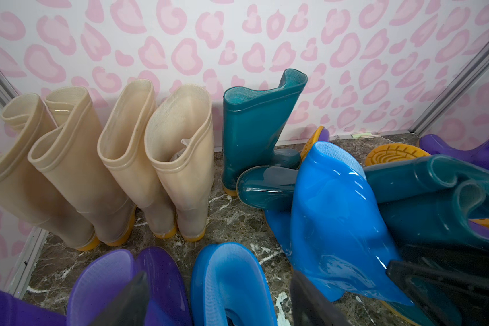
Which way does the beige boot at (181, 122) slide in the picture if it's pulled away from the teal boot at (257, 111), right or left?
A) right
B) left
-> B
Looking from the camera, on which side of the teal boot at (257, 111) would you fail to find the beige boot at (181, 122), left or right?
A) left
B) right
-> B
